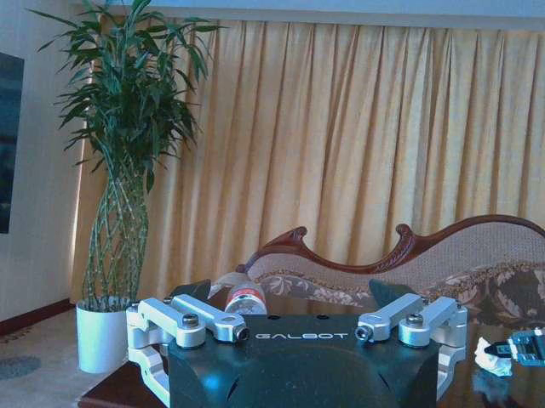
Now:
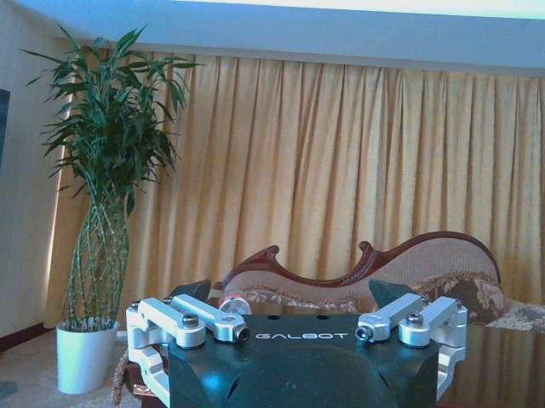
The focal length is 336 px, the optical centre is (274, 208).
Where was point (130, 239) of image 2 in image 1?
[150, 217]
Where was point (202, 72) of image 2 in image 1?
[226, 38]
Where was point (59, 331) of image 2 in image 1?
[78, 310]
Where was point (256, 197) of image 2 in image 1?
[283, 174]
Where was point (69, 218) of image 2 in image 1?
[92, 195]
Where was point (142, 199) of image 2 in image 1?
[163, 175]
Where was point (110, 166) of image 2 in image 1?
[127, 139]
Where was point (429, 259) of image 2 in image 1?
[478, 246]
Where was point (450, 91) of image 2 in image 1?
[509, 53]
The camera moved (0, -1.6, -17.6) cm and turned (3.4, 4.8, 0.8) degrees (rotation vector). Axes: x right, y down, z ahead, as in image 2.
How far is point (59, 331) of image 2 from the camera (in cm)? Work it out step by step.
Same point in image 1: (78, 310)
Lens distortion: small
Without the rotation = (78, 310) rotated by (-3.4, -4.8, -0.8) degrees = (35, 342)
Shift in x = 35 - 59 = -24 px
Pixels from centre = 35 - 274 = -239 px
Depth = (focal length * move right - pixels from centre * move ahead) / shift = (336 * 0 - (-239) * (-17.6)) / (-24) = (0 - 4206.4) / (-24) = -4206.4 / (-24) = 175.3 cm
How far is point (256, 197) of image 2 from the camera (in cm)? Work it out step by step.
Same point in image 1: (283, 174)
Lens distortion: small
Without the rotation = (283, 174) rotated by (-3.4, -4.8, -0.8) degrees = (255, 194)
Shift in y = 194 - 197 = -3 px, too small to triangulate
Depth ~ 262.6 cm
